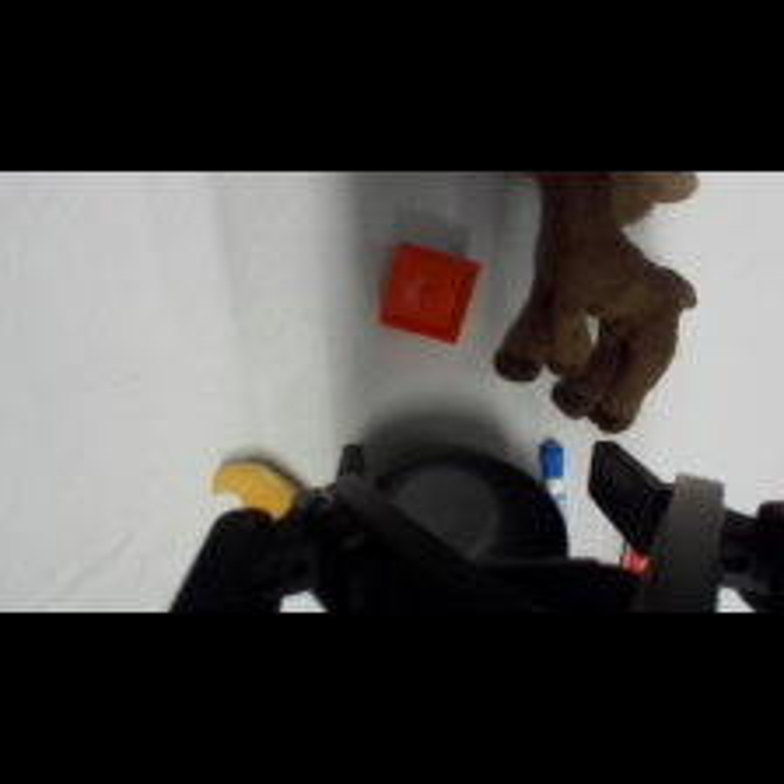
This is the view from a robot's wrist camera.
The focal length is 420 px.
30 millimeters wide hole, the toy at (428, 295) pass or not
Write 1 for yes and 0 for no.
0
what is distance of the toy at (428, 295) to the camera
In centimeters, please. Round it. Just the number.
29
